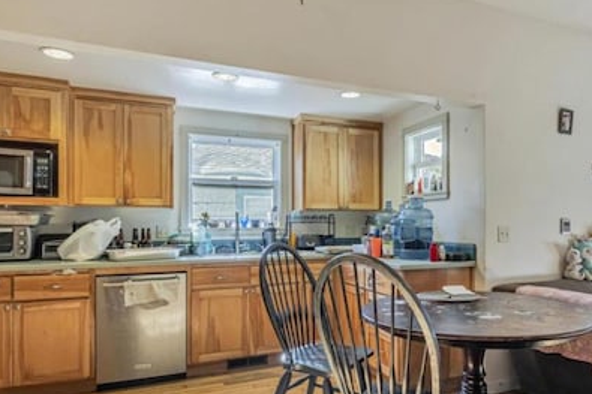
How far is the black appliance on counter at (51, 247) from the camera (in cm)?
347.3
